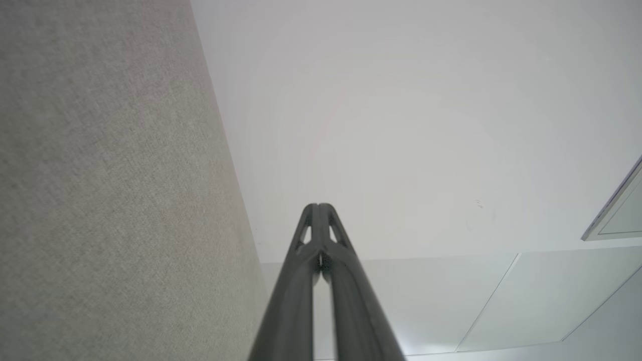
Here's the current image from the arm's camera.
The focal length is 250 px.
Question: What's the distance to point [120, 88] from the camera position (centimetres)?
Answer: 17.8

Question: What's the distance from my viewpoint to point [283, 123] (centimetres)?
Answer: 55.2

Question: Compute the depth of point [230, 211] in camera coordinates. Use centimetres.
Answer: 39.3

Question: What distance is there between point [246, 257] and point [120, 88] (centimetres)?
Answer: 35.5

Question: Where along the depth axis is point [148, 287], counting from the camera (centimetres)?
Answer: 19.8

